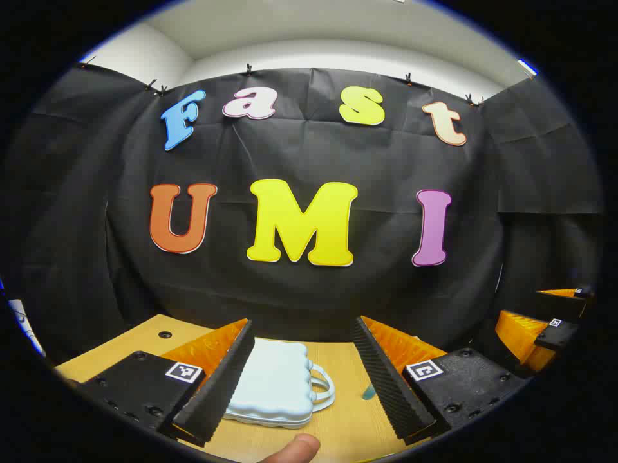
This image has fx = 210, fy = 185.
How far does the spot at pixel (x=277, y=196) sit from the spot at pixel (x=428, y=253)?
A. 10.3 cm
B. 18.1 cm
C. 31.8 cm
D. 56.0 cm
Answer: D
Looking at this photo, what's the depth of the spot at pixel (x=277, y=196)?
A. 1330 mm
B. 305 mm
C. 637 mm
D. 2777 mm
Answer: C
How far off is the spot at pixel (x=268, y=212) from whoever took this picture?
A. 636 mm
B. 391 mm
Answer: A
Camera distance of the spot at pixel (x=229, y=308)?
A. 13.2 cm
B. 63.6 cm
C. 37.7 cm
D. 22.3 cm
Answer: B
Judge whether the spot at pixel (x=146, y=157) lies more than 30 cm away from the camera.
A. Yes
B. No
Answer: A
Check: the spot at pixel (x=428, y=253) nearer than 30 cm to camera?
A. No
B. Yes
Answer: A
